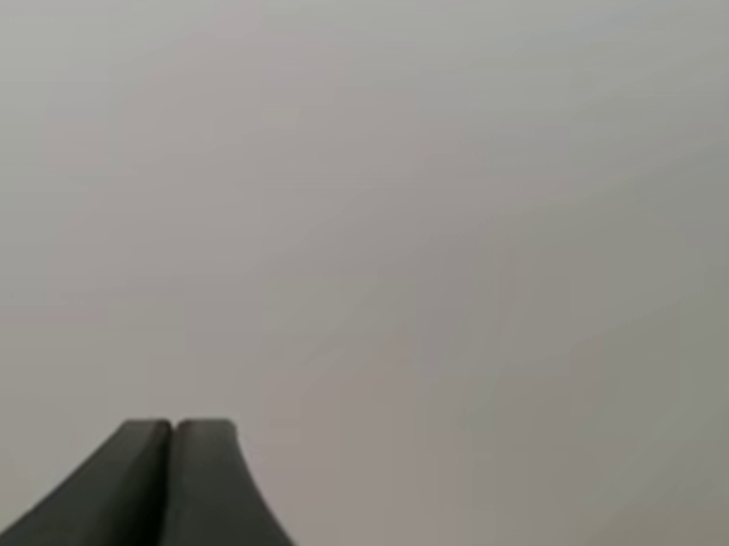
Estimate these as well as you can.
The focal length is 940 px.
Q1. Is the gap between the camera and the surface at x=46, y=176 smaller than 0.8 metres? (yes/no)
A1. yes

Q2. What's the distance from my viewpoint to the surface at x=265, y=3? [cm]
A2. 36.9 centimetres from the camera.

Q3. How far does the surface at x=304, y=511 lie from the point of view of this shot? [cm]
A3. The surface at x=304, y=511 sits about 46.9 centimetres away.

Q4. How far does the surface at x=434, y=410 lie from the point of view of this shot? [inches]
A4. About 18.2 inches.

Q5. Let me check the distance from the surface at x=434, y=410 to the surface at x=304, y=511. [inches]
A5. 3.2 inches or so.

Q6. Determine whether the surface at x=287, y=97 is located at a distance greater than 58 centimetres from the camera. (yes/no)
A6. no

